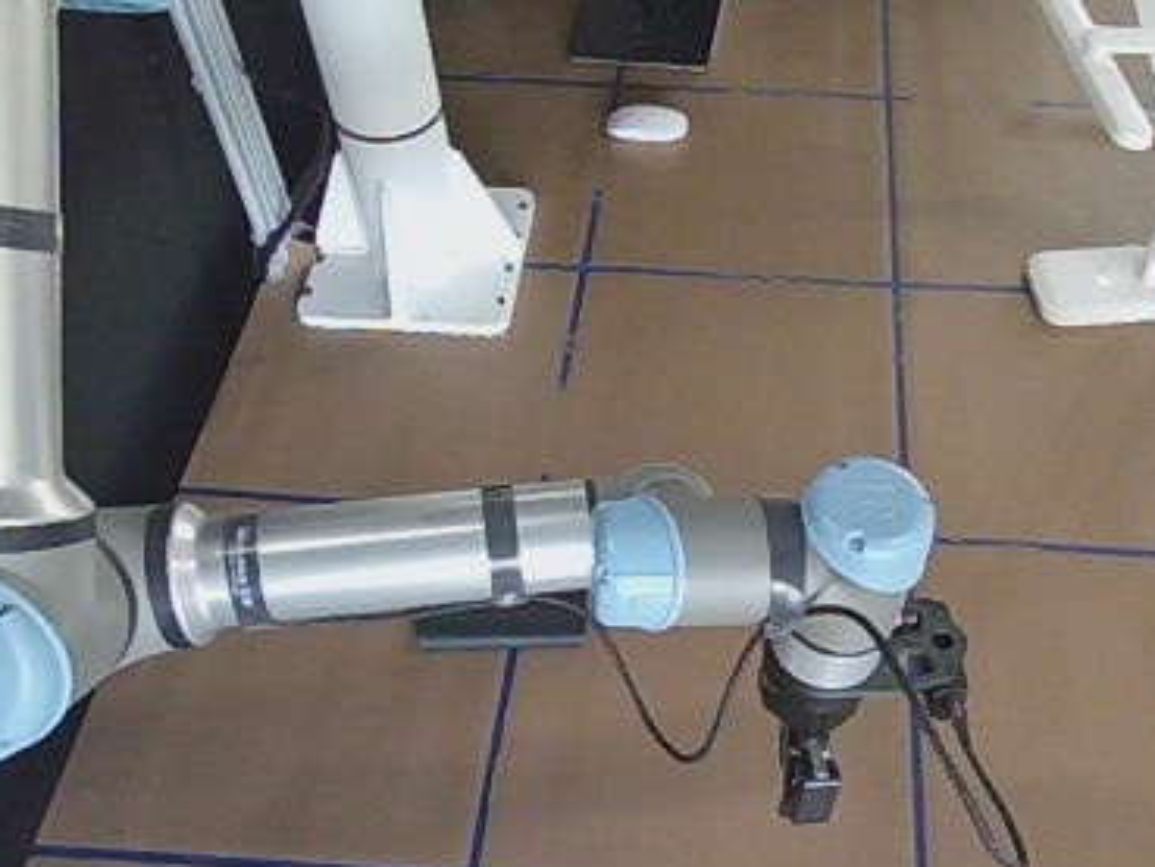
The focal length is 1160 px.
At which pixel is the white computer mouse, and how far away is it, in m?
(646, 123), 1.631 m
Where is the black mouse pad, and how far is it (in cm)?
(496, 624), 115.1 cm
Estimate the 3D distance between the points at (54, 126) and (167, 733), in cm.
67.3
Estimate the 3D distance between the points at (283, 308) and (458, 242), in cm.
23.6
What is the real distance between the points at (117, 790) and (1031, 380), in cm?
107.2
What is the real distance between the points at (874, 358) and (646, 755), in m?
0.588
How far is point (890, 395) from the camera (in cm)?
135.6
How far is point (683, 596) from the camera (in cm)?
64.5
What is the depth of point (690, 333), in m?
1.408
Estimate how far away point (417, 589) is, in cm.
75.6
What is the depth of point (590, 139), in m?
1.636
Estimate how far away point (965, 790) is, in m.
1.058
